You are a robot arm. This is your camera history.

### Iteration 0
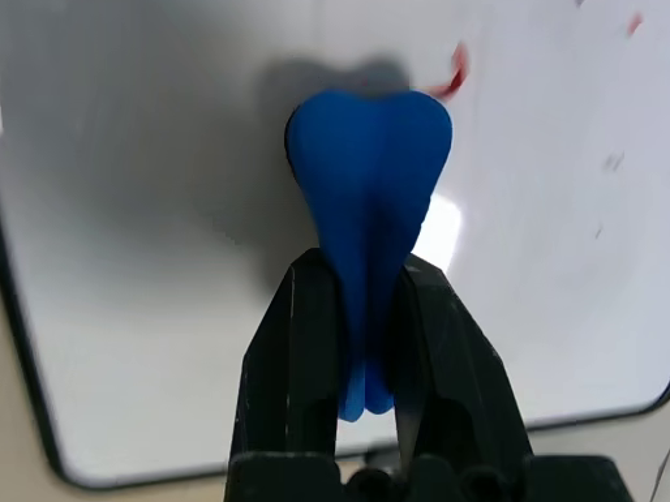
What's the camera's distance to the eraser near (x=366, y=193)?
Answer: about 11.0cm
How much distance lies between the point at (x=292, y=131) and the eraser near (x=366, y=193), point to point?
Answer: about 2.1cm
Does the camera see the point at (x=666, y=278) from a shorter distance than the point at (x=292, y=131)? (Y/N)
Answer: N

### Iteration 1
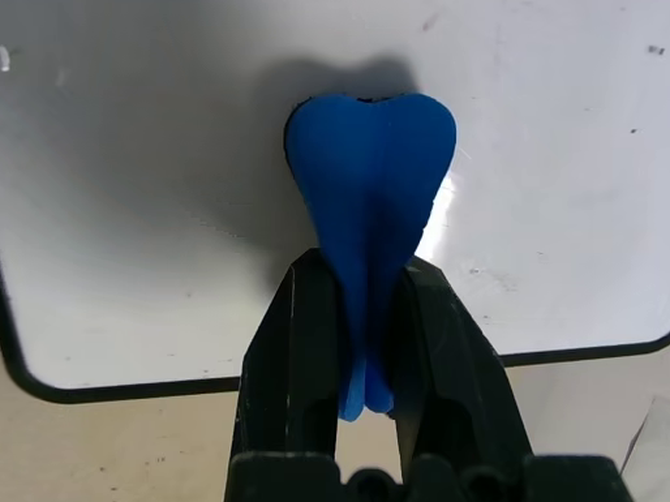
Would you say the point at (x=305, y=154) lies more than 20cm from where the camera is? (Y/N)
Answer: N
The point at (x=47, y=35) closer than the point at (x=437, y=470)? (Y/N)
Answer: N

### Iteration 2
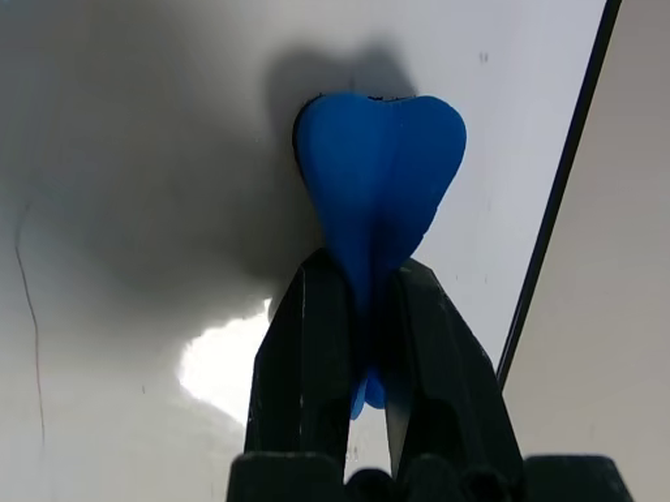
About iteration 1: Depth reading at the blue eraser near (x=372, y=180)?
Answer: about 10.8cm
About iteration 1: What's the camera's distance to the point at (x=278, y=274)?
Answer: about 14.9cm
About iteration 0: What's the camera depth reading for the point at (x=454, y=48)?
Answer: about 12.7cm
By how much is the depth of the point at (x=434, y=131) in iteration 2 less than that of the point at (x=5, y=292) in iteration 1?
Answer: 2.5cm
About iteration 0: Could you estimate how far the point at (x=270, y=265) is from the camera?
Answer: about 14.6cm
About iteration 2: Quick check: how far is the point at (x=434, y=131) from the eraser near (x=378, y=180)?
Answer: about 1.5cm
